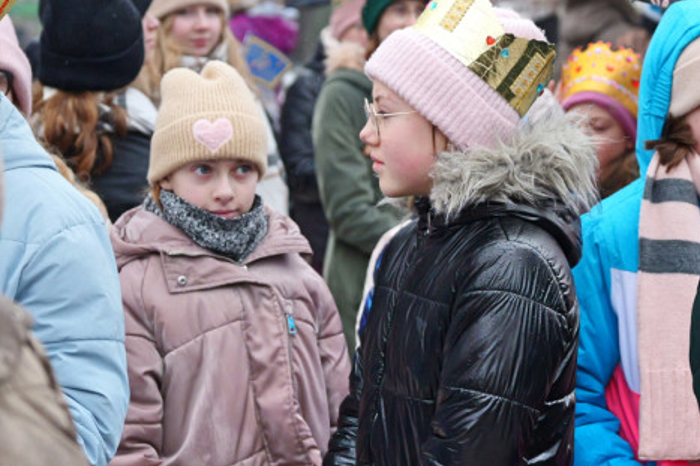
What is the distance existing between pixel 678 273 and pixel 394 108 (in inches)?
37.6

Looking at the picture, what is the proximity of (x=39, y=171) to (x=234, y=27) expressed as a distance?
339 inches

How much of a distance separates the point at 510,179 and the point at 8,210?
1057 mm

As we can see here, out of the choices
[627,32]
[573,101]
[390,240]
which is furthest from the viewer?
[627,32]

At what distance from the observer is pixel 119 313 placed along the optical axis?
2767 millimetres

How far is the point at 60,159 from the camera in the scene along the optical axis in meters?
4.28

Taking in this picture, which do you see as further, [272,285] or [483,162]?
[272,285]

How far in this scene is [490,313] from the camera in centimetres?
286

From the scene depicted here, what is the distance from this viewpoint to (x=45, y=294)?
263cm

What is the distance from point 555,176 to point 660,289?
729 mm

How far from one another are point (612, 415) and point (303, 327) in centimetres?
89

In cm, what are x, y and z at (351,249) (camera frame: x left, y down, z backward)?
(-1, 8, -663)

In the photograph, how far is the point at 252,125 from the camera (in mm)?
4175

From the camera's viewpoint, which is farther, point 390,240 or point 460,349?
point 390,240

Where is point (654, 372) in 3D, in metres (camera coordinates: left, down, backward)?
(-0.79, 0.36, -3.62)

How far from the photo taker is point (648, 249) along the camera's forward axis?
372cm

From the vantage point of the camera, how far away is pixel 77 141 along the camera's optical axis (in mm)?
4873

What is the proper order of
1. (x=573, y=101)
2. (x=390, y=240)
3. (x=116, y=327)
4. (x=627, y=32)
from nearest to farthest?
1. (x=116, y=327)
2. (x=390, y=240)
3. (x=573, y=101)
4. (x=627, y=32)

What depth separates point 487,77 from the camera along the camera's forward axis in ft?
10.4

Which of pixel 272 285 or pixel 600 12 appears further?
pixel 600 12

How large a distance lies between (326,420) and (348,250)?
8.87 ft

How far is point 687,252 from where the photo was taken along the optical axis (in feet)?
12.1

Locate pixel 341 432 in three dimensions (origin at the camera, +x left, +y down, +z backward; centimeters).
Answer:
(2, 47, -337)
